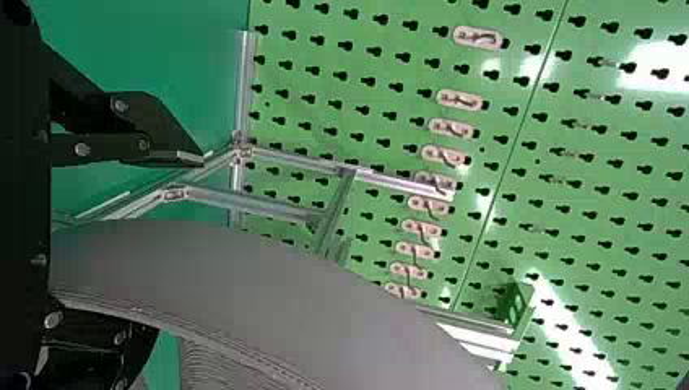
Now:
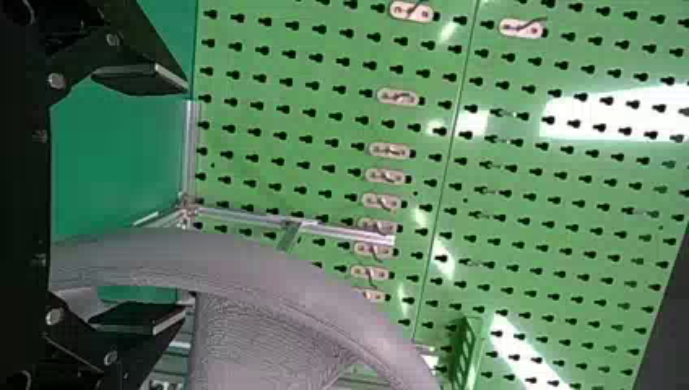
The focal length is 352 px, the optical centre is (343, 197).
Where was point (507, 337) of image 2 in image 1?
[558, 306]
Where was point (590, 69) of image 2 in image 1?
out of view
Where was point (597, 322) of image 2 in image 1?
[663, 304]
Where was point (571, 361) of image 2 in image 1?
[623, 338]
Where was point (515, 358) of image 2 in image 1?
[563, 328]
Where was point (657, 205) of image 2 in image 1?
out of view
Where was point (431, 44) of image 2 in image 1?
out of view
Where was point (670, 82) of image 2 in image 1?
out of view
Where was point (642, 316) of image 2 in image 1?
out of view
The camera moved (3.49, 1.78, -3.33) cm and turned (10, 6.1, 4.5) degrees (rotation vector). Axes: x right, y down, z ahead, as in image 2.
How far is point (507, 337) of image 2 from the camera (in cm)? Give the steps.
In image 1: (558, 306)
Lens distortion: small
With the camera's turn undone = (558, 306) rotated by (-10, -6.1, -4.5) degrees = (532, 352)
Parallax in x = 532 - 507 = 25 px
Pixels from centre = 532 - 343 = 189 px
Depth = (focal length * move right - pixels from centre * move ahead) / parallax = (352 * 3.49 - 189 * (-3.33)) / 25 = (1228.48 - (-629.37)) / 25 = 1857.85 / 25 = 74.3 cm
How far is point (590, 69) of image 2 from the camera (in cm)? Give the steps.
In image 1: out of view, so can't triangulate
Estimated depth: about 64.8 cm
